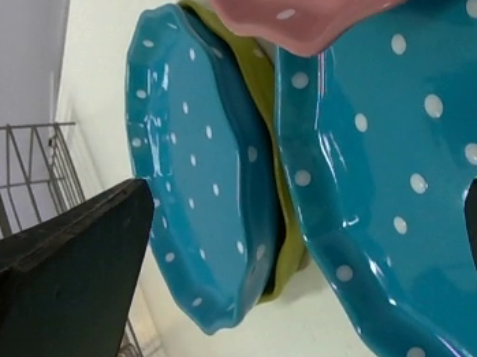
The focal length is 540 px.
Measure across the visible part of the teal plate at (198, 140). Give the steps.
Actual size ≈ 17.1 cm
Edge pixels: (168, 4), (239, 321)
Size in the image = √((239 - 168)² + (321 - 4)²) = 325 px
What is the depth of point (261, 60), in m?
0.273
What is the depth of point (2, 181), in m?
0.892
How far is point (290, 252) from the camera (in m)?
0.279
